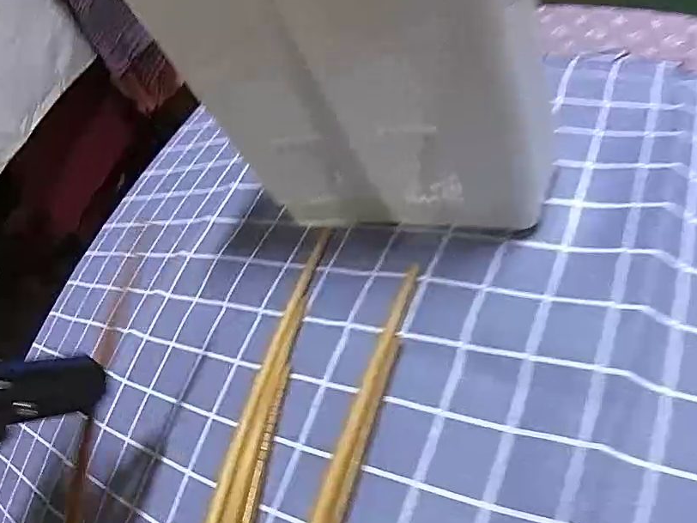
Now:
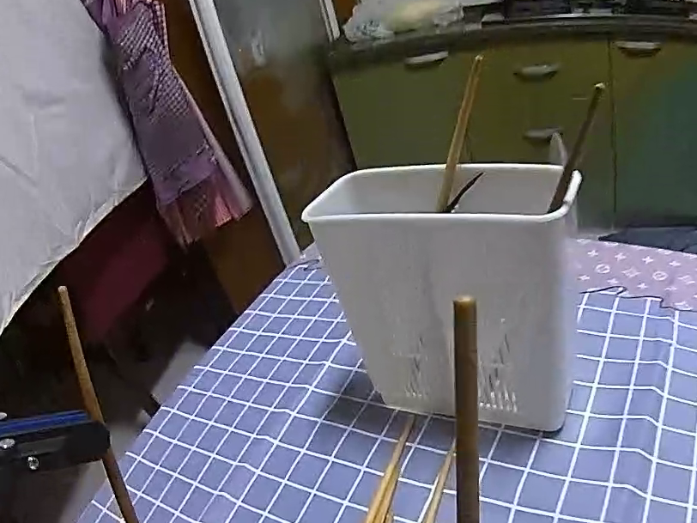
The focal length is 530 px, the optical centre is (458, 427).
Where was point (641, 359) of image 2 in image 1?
[656, 131]
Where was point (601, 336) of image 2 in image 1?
[595, 106]
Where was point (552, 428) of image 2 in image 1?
[523, 226]
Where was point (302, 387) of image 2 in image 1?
[204, 220]
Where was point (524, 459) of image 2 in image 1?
[480, 272]
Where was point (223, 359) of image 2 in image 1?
[130, 210]
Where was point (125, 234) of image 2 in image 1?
[83, 116]
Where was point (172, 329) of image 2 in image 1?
hidden
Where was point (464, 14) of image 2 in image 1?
out of view
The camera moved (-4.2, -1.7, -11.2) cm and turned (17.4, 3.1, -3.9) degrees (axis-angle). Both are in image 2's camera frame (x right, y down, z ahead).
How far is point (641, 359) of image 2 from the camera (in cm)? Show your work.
Same point in image 1: (656, 131)
Lens distortion: too large to triangulate
Depth ≈ 37.0 cm
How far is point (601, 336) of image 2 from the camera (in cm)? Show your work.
Same point in image 1: (595, 106)
Lens distortion: too large to triangulate
Depth ≈ 39.5 cm
